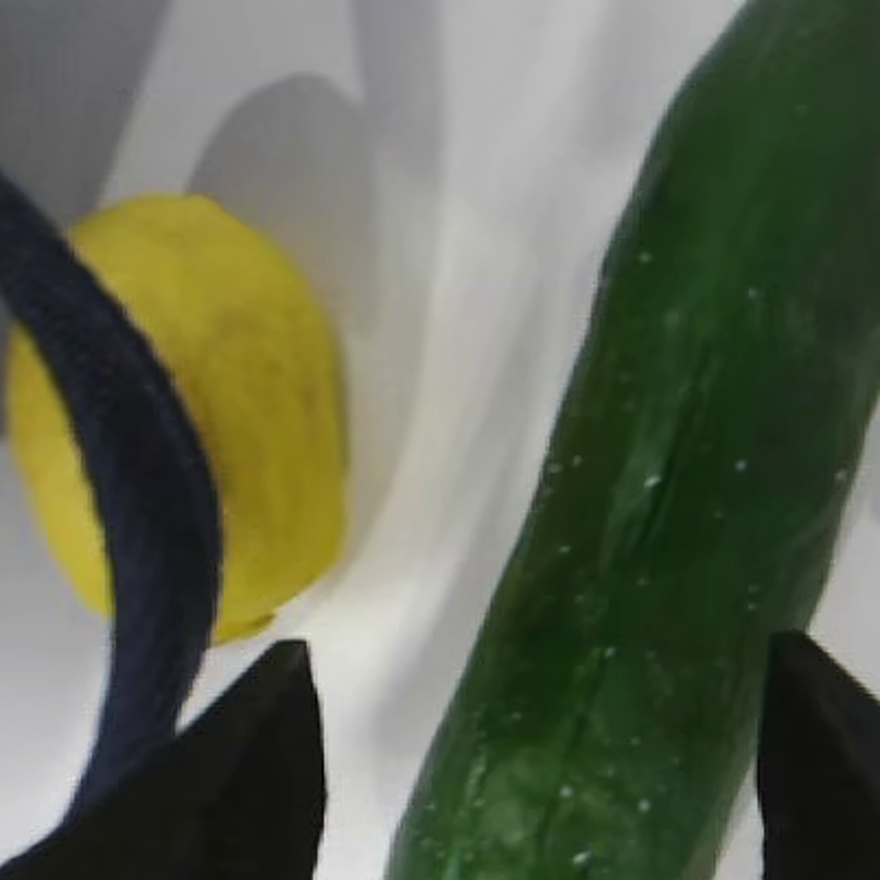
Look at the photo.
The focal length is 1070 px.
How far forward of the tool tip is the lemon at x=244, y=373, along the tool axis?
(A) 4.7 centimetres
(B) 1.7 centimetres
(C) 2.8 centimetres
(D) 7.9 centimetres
D
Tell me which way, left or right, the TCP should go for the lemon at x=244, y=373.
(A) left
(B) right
A
